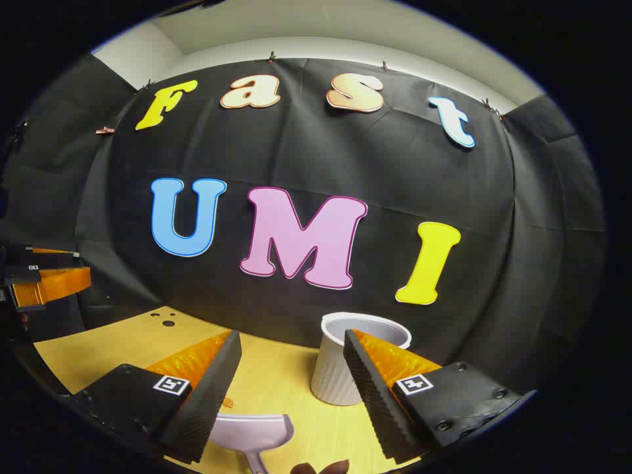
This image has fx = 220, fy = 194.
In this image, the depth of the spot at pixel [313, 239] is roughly 26 inches.
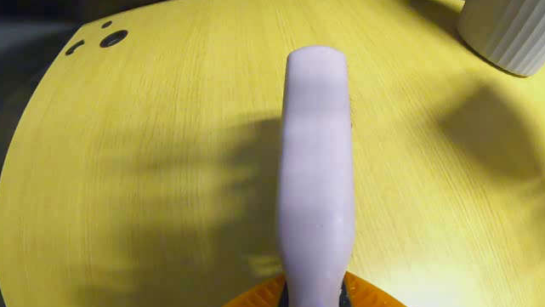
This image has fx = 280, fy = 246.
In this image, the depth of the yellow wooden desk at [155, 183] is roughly 9 inches.
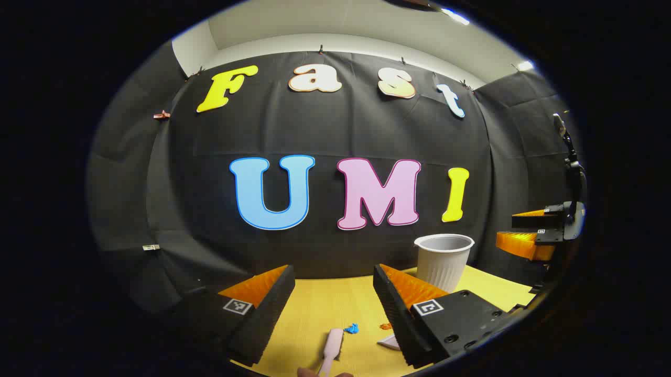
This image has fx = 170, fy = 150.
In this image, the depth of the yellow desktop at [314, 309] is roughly 18 inches.
